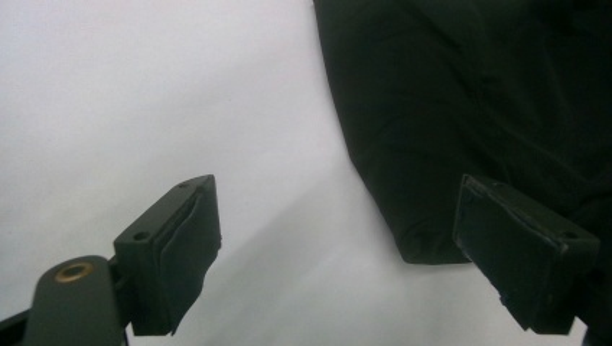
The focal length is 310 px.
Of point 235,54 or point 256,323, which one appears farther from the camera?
point 235,54

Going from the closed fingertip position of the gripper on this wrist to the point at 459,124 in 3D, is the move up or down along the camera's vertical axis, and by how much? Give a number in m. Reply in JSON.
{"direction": "up", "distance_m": 0.035}

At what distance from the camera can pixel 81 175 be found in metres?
0.14

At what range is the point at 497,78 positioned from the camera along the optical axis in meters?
0.20

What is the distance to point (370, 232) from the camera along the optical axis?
0.15 m

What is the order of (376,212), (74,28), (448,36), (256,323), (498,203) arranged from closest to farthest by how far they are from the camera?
(498,203), (256,323), (376,212), (74,28), (448,36)

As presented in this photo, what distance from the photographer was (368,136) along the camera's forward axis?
170 millimetres

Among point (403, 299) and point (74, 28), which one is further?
point (74, 28)

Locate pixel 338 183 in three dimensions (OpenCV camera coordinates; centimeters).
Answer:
(1.6, 0.5, 16.1)

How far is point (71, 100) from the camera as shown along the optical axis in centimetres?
16.2

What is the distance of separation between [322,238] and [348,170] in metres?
0.04

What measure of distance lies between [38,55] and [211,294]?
0.536 ft

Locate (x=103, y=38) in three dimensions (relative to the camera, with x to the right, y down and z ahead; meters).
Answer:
(-0.119, -0.079, 0.182)

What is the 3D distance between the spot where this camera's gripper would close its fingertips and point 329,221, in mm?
41

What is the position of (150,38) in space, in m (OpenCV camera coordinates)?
(-0.093, -0.081, 0.187)

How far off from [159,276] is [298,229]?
0.09 m

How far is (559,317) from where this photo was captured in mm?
67

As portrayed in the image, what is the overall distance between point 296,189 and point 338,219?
0.083 feet

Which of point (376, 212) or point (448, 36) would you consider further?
point (448, 36)

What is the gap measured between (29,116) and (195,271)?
0.471ft

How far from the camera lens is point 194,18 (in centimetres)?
19.9

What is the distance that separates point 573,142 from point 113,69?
272 mm

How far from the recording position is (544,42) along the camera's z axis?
0.739 ft

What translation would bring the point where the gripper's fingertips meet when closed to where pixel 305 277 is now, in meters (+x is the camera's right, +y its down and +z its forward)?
(-0.010, 0.039, 0.025)

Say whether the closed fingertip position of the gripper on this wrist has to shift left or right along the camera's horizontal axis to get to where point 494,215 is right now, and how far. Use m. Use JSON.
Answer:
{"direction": "right", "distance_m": 0.038}

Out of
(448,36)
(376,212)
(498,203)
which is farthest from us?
(448,36)

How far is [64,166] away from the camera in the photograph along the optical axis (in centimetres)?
14.6
